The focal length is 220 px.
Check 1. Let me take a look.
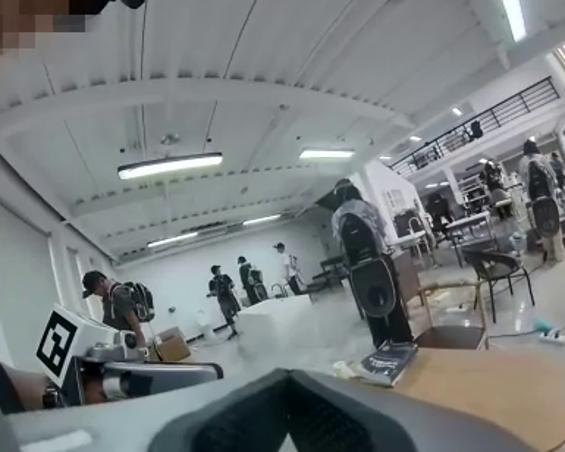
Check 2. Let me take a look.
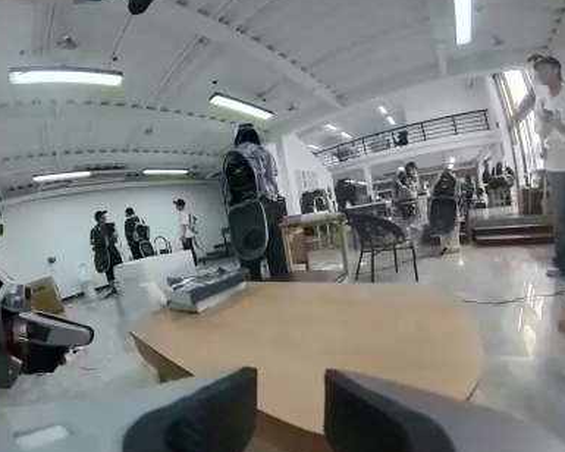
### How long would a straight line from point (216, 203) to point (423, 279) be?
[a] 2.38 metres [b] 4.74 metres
[b] 4.74 metres

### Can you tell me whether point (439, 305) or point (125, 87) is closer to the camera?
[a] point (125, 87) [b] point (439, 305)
[b] point (439, 305)

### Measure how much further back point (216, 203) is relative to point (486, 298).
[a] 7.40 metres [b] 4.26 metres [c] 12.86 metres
[b] 4.26 metres

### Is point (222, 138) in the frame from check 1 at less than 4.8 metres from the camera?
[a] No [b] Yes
[b] Yes

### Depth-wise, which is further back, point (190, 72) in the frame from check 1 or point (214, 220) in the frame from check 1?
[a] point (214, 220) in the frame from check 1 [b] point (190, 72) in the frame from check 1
[a] point (214, 220) in the frame from check 1

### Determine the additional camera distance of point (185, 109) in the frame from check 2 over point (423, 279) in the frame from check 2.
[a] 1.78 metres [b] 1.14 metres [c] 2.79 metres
[a] 1.78 metres

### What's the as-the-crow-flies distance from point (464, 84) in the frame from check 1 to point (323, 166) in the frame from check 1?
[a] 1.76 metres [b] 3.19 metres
[b] 3.19 metres

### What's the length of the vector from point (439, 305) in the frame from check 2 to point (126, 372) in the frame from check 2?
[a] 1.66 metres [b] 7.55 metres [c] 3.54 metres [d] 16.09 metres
[a] 1.66 metres

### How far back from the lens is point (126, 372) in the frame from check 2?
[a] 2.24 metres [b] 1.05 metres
[b] 1.05 metres

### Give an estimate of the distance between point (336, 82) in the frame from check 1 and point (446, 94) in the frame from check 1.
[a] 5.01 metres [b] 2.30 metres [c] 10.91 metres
[b] 2.30 metres

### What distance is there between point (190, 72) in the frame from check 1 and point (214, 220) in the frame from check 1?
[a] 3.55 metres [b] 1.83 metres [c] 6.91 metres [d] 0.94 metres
[a] 3.55 metres

